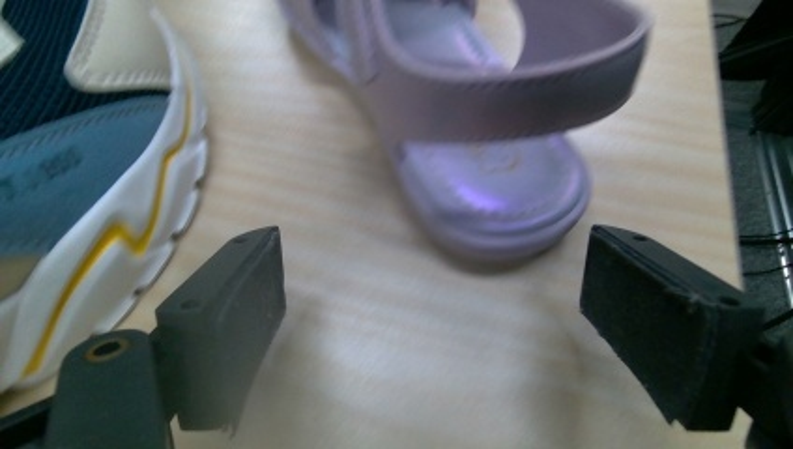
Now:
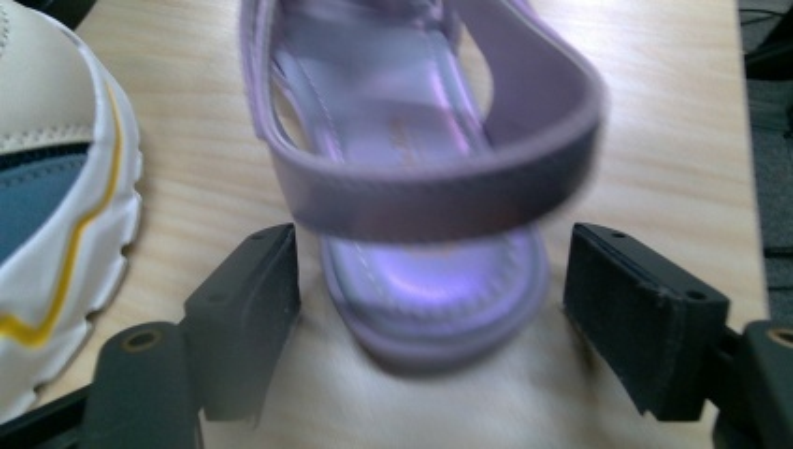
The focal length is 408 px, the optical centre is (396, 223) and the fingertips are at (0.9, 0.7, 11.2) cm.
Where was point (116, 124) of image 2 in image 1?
[186, 77]
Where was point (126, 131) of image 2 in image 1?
[194, 85]
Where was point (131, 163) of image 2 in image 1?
[199, 112]
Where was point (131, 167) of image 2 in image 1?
[199, 115]
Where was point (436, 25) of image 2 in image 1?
[454, 0]
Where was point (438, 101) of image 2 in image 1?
[467, 57]
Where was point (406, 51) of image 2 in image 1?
[430, 21]
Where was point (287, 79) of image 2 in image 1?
[335, 50]
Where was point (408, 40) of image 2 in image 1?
[428, 13]
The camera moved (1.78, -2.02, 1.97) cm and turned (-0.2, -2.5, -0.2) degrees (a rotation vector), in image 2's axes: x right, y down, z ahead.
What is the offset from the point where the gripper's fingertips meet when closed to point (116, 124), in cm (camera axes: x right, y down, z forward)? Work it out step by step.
In image 1: (186, 77)
Lens distortion: small
With the camera's turn undone = (186, 77) rotated by (0.2, 2.5, 0.2) degrees = (208, 78)
Disparity in x = 208 − 116 = 92 px
Pixels from centre = 208 − 396 = -188 px
Depth = (focal length × move right − pixels from centre × move ahead) / disparity = (408 × 1.78 − (-188) × 1.97) / 92 = (726.24 − (-370.36)) / 92 = 1096.6 / 92 = 11.9 cm
Right of the camera = (x − centre x) × depth / focal length = (116 − 396) × 11.9 / 408 = -8.2 cm
Down from the camera = (y − centre y) × depth / focal length = (124 − 223) × 11.9 / 408 = -2.9 cm
From the fingertips = (right, down, depth) − fingertips = (-8.2, -2.9, 11.9) − (0.9, 0.7, 11.2) = (-9.1, -3.6, 0.7) cm
Between the fingers? no
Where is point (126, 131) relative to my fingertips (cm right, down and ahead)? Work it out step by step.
In image 1: (194, 85)
Lens distortion: small
With the camera's turn undone = (194, 85) rotated by (0.2, 2.5, 0.2) degrees = (216, 86)
Disparity in x = 216 − 126 = 90 px
Pixels from centre = 216 − 396 = -180 px
Depth = (focal length × move right − pixels from centre × move ahead) / disparity = (408 × 1.78 − (-180) × 1.97) / 90 = (726.24 − (-354.6)) / 90 = 1080.84 / 90 = 12.0 cm
Right of the camera = (x − centre x) × depth / focal length = (126 − 396) × 12.0 / 408 = -7.9 cm
Down from the camera = (y − centre y) × depth / focal length = (131 − 223) × 12.0 / 408 = -2.7 cm
From the fingertips = (right, down, depth) − fingertips = (-7.9, -2.7, 12.0) − (0.9, 0.7, 11.2) = (-8.8, -3.4, 0.8) cm
Between the fingers? no
